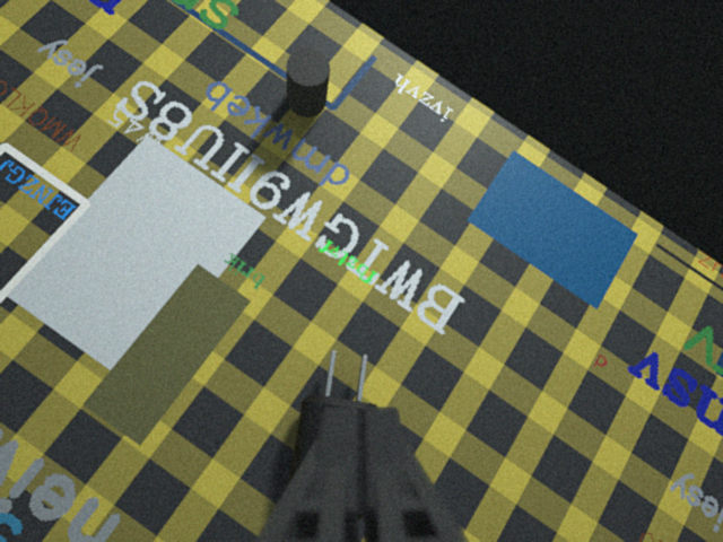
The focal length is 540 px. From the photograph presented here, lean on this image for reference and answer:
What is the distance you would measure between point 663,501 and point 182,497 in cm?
20.1

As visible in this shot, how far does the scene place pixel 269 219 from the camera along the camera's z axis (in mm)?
241

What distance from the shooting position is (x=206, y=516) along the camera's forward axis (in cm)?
20.9

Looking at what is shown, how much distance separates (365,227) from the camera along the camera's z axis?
0.807 ft

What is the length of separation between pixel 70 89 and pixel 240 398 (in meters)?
0.159

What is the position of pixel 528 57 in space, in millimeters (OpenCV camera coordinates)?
(210, -270, 681)

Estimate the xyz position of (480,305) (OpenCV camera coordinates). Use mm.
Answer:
(54, 16, 244)

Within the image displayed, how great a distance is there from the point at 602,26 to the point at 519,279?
471 millimetres

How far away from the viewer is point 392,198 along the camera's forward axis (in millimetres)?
251

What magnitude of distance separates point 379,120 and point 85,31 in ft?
0.469

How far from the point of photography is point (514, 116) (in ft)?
2.580

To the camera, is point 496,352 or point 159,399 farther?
point 496,352

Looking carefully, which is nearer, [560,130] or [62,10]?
[62,10]

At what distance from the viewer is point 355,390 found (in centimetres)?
22.8

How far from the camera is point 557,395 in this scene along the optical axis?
0.781 ft

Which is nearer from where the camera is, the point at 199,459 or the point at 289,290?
the point at 199,459

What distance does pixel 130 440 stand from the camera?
212 mm
